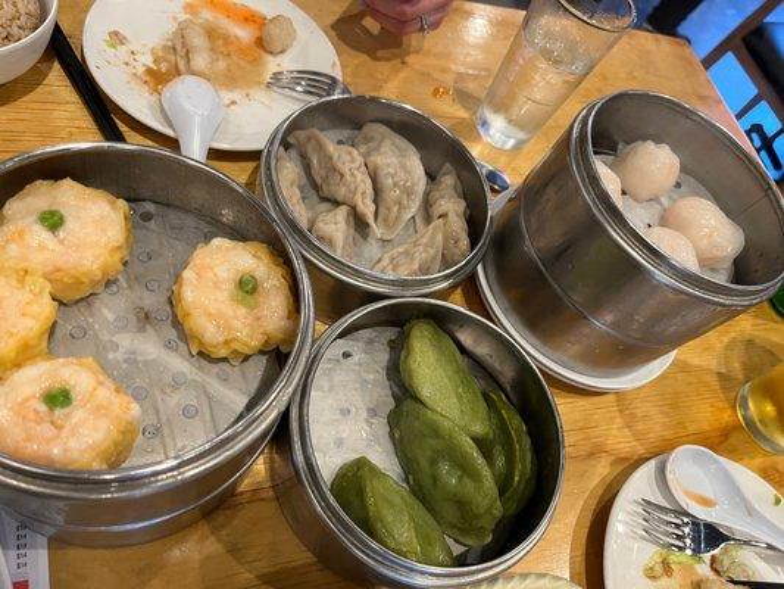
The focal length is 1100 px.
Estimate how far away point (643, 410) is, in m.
0.76
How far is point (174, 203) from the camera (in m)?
0.68
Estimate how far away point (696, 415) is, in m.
0.78
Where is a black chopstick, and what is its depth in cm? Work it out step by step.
Position in the image: (84, 86)
Edge pixels: (55, 24), (116, 140)
Size in pixels = sqrt((116 - 55)^2 + (140 - 24)^2) = 131 px
Actual size: about 8.9 cm
Distance = focal length * actual size / size in pixels = 1100 * 8.9 / 131 = 74.7 cm
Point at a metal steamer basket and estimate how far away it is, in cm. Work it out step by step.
Position in the image: (609, 259)
Edge pixels: (500, 321), (759, 165)
Size in pixels = sqrt((759 - 500)^2 + (321 - 165)^2) = 302 px
Actual size: about 19.5 cm
Distance = focal length * actual size / size in pixels = 1100 * 19.5 / 302 = 71.0 cm
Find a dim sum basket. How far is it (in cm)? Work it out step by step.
Position in the image: (434, 155)
Edge pixels: (369, 96), (375, 299)
Size in pixels = sqrt((375 - 369)^2 + (299 - 96)^2) = 203 px
Actual size: about 13.7 cm
Distance = focal length * actual size / size in pixels = 1100 * 13.7 / 203 = 74.2 cm
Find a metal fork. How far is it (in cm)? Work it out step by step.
Position in the image: (337, 87)
Edge pixels: (272, 72), (508, 181)
Size in pixels = sqrt((508 - 272)^2 + (181 - 72)^2) = 260 px
Actual size: about 18.8 cm
Distance = focal length * actual size / size in pixels = 1100 * 18.8 / 260 = 79.5 cm
